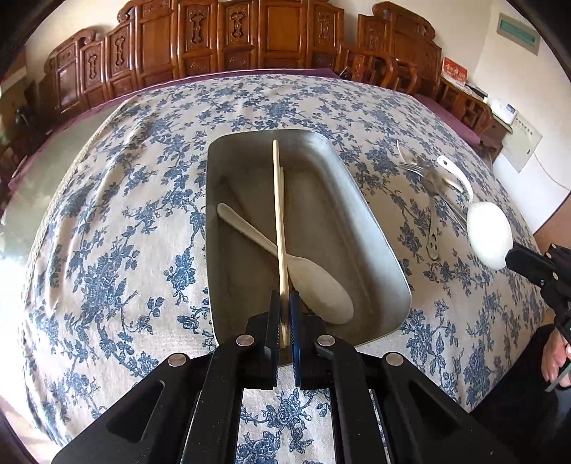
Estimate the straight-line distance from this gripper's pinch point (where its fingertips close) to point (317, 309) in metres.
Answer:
0.033

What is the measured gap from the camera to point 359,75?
772mm

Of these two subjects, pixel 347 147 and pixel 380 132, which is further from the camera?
pixel 380 132

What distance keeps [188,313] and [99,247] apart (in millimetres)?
140

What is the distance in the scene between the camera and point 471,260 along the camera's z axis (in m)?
0.208

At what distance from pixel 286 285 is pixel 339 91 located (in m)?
0.556

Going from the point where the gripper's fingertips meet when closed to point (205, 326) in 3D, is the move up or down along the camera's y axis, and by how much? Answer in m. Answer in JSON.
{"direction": "down", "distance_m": 0.030}

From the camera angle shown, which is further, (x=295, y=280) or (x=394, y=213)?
(x=394, y=213)

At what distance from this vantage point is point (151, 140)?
0.929ft

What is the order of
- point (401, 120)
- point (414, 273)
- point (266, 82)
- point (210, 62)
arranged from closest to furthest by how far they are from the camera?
1. point (414, 273)
2. point (401, 120)
3. point (266, 82)
4. point (210, 62)

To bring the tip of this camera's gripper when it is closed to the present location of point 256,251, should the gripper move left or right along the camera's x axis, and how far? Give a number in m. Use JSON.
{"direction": "left", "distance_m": 0.025}

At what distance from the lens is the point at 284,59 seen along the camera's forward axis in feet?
2.956

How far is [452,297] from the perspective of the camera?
0.588 ft

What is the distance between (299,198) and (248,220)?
0.199 ft

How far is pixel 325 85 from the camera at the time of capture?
478mm

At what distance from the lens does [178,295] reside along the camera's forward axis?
16.5 centimetres

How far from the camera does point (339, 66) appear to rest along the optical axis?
0.920 m

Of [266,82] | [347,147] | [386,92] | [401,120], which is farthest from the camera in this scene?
[386,92]

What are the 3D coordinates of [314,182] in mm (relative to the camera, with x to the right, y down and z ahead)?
(34, -69, 244)

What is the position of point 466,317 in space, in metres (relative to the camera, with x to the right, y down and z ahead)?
(0.197, 0.080, 0.167)

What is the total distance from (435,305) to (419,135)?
15.21 inches

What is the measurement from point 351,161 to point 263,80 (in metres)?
0.397

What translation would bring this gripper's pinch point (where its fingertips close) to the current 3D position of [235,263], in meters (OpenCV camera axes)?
(-0.042, -0.017, 0.054)

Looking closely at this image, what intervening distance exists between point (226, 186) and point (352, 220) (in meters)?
0.137

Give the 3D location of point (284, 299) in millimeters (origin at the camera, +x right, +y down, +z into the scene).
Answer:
(0, 31, 116)

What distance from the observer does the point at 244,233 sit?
0.190 metres

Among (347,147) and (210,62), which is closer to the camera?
(347,147)
